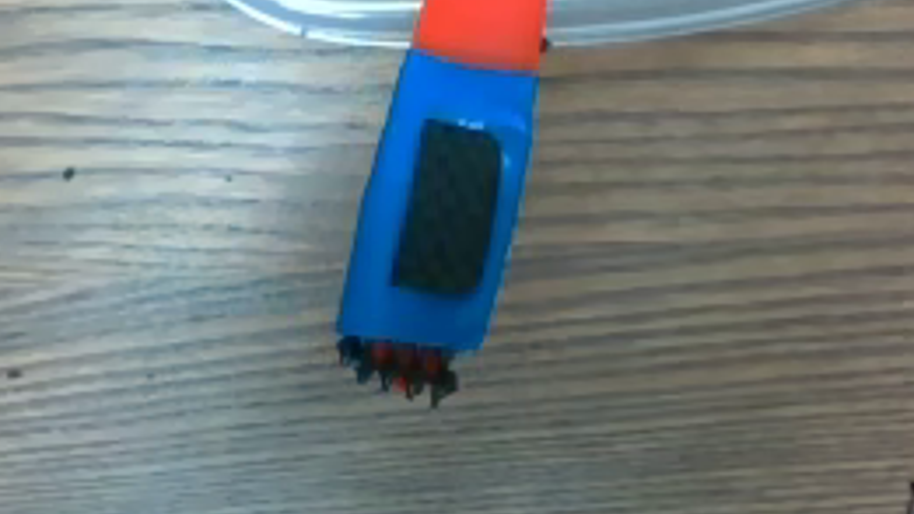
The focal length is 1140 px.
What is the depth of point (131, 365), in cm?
27.4
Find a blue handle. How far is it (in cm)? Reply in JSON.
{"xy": [464, 96], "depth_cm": 17.7}
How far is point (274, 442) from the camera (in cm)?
27.4
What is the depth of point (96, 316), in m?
0.273
